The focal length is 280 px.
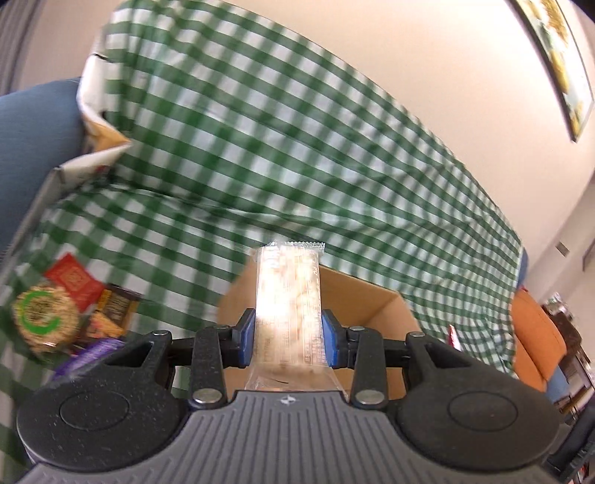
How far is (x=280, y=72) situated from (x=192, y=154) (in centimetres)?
23.6

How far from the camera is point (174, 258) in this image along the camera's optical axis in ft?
1.379

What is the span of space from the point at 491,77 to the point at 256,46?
0.843m

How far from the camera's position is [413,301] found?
775 mm

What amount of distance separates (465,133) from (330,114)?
23.57 inches

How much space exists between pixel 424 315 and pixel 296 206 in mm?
535

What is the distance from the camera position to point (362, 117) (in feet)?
1.795

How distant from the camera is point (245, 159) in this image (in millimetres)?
492

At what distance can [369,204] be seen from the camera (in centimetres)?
63.1

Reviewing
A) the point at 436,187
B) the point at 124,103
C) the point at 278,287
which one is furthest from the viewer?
the point at 436,187

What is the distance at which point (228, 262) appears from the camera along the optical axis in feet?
1.617

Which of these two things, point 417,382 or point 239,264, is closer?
point 417,382

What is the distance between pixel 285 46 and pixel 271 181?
28.7 cm

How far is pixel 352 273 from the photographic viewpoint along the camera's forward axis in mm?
686

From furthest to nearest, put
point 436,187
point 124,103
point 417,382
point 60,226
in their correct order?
point 436,187 > point 124,103 > point 60,226 > point 417,382

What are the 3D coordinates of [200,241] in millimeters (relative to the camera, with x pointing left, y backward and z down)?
(164, -491, -13)

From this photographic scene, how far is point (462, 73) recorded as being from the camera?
2.088ft

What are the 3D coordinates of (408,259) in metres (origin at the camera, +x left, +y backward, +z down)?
(-0.344, -0.749, 0.032)

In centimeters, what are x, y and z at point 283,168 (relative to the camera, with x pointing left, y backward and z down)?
(1.2, -52.9, -15.7)

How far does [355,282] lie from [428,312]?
1.709 ft

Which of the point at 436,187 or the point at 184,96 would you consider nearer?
the point at 184,96

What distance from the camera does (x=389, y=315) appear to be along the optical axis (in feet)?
1.523
